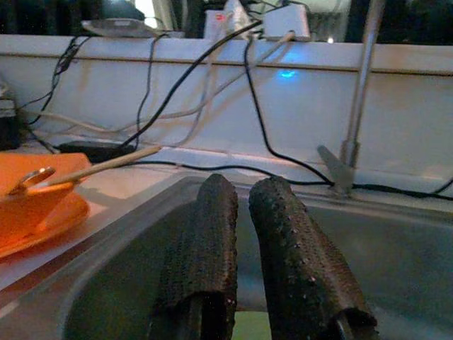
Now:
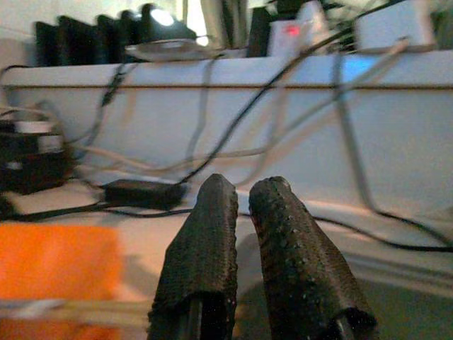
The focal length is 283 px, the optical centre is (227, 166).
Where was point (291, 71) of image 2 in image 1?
[217, 51]
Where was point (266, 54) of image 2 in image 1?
[202, 37]
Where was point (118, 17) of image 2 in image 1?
out of view
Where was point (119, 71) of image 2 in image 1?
[73, 43]
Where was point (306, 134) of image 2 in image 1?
[229, 101]
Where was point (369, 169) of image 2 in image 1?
[274, 127]
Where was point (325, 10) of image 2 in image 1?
[247, 5]
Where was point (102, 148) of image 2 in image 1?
[57, 113]
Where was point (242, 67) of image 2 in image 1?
[180, 46]
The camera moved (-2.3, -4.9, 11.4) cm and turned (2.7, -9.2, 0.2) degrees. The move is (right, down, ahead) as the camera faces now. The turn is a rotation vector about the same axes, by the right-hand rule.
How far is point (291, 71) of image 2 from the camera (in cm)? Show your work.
Same point in image 1: (217, 51)
Lens distortion: small
With the camera's turn undone = (217, 51) rotated by (-2.7, 9.2, -0.2) degrees = (262, 65)
Parallax in x = 262 - 291 = -29 px
Pixels from centre = 262 - 227 = 35 px
Depth = (focal length · move right - pixels from centre · move ahead) / parallax = (283 · (-2.3) - 35 · 11.4) / (-29) = (-650.9 - 399) / (-29) = -1049.9 / (-29) = 36.2 cm
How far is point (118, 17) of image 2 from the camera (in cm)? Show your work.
Same point in image 1: out of view, so can't triangulate
Depth ≈ 55.2 cm
